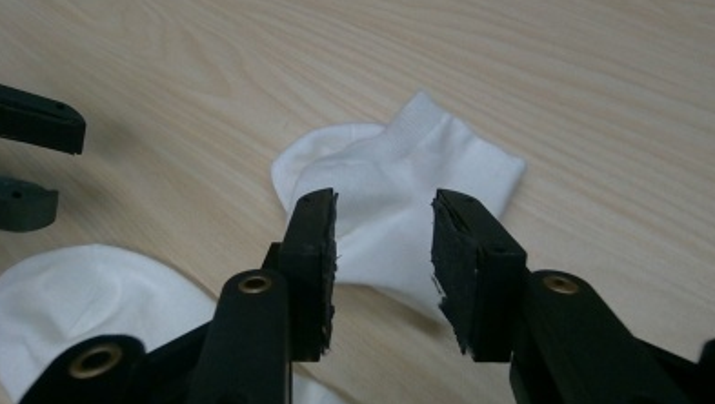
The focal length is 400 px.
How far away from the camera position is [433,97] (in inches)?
8.19

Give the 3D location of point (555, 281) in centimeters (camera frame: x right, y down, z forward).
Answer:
(3.5, 1.4, 7.1)

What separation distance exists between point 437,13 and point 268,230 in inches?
6.42

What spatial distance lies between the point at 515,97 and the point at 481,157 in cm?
5.5

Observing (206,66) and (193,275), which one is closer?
(193,275)

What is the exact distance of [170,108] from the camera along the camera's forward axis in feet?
0.718

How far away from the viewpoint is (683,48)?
0.211 meters

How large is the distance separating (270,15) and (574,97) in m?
0.183

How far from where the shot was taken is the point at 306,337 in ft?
0.233

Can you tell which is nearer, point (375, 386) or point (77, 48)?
point (375, 386)

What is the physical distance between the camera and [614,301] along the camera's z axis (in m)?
0.158

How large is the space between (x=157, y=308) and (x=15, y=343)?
0.189ft

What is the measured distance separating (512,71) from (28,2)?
331 millimetres

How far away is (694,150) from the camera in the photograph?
0.604ft

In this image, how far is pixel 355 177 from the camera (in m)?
0.160

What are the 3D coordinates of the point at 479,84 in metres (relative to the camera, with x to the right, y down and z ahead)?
(0.065, -0.062, 0.210)

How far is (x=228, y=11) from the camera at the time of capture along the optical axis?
0.250 m

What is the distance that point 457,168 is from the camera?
0.559 feet

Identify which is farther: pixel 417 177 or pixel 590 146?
pixel 590 146

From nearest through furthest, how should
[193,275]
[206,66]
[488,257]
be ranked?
1. [488,257]
2. [193,275]
3. [206,66]

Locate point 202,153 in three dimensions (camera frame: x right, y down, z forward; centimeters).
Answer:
(-8.0, -2.5, 20.3)

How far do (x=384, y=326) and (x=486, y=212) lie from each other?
88 mm

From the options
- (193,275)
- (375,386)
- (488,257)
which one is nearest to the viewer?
(488,257)
